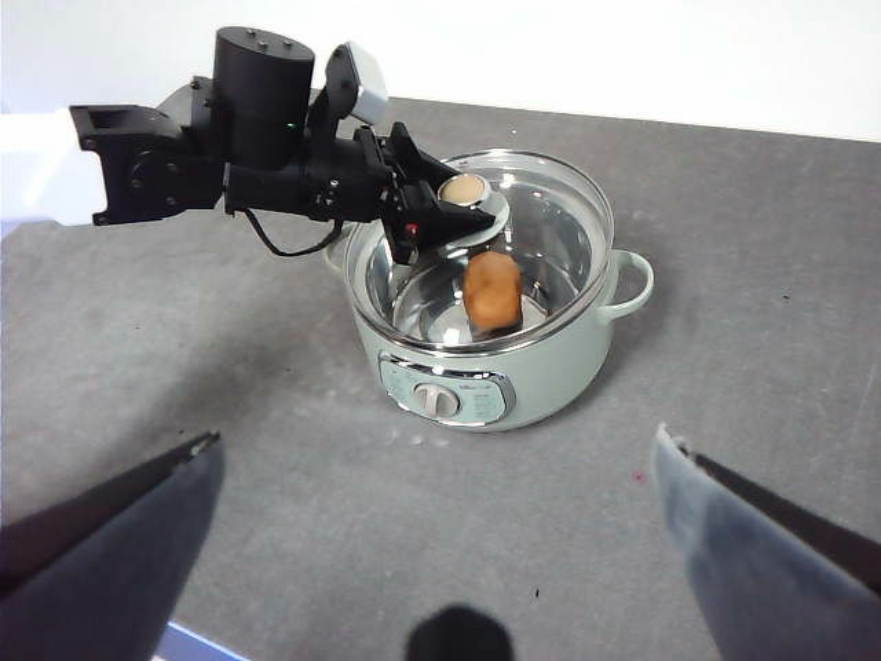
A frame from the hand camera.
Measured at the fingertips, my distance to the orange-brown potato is 436 mm.
